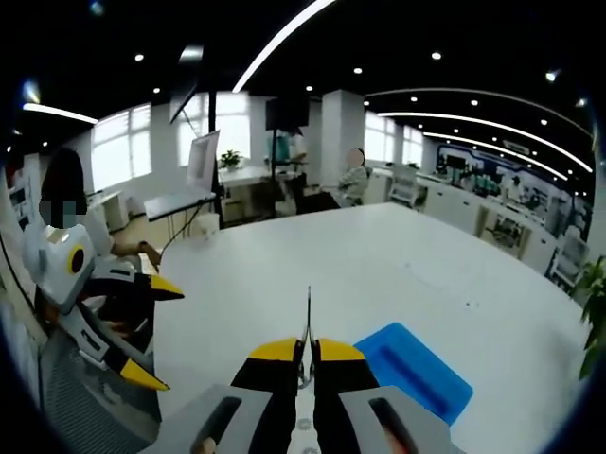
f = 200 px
how far between point (460,209) and point (391,220)
(in centimetres) Digits only.
=> 191.0
Estimate the depth separation of point (201,106) relative to point (460,209). (in centimetres) Digits only.
=> 118.3
Is distance camera to point (286,141) smaller than 250 cm? Answer yes or no.
=> yes
What distance separates point (315,296) from the camera, in centimetres? Digits only.
=> 37.9
is point (423,375) closer than 10 cm to the camera
Answer yes or no.
=> no
In the actual world, point (423,375) is how far from point (315,296), in centimetres? Digits only.
=> 24.6
How much distance lies between point (286,141) and point (201,106), point to point, in centimetres? Digits only.
=> 315.9
